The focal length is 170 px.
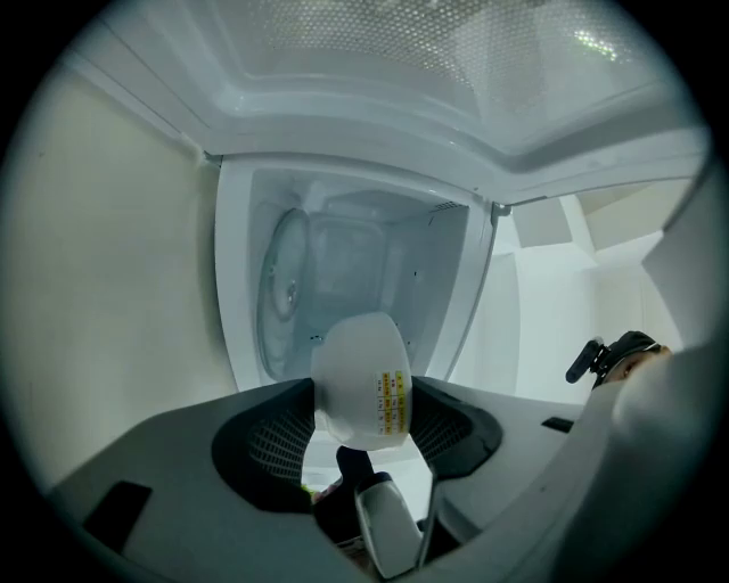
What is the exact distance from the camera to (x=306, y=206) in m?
0.268

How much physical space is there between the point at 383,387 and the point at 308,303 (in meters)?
0.344

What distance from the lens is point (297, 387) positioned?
0.077 meters

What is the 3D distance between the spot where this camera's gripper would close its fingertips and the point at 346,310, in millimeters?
307

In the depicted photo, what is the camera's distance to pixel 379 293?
399 millimetres

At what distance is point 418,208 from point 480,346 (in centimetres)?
63.0

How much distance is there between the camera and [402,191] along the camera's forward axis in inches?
5.00

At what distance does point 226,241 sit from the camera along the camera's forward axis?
0.106 meters

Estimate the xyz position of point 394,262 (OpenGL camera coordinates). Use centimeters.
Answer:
(6.4, 6.0, -34.2)

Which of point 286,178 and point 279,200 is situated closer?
point 286,178

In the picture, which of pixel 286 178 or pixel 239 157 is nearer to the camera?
pixel 239 157

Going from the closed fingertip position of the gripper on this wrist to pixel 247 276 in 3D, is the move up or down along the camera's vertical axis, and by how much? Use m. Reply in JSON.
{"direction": "up", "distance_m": 0.066}

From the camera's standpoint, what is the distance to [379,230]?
366 millimetres

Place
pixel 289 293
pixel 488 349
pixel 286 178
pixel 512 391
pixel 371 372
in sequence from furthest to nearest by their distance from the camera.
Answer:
pixel 488 349 → pixel 512 391 → pixel 289 293 → pixel 286 178 → pixel 371 372

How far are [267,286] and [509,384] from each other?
0.728m

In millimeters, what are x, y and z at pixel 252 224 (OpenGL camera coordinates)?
(-84, 51, -112)

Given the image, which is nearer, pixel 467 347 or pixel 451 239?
pixel 451 239

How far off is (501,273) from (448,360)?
563 millimetres

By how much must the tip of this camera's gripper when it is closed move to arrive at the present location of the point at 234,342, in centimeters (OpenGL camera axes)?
(-12.2, 0.9, -1.8)

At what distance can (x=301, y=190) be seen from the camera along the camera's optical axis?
0.185 metres

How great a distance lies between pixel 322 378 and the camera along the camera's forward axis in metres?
0.088

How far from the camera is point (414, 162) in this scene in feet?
0.290

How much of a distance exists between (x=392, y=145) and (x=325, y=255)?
0.324m

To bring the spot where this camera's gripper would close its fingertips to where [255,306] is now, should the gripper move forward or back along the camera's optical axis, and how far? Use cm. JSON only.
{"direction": "forward", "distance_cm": 2.4}

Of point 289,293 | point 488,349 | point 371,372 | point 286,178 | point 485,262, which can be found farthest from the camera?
point 488,349

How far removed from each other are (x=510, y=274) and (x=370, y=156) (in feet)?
2.115

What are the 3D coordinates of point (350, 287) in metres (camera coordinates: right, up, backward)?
(-0.031, 0.011, -0.405)
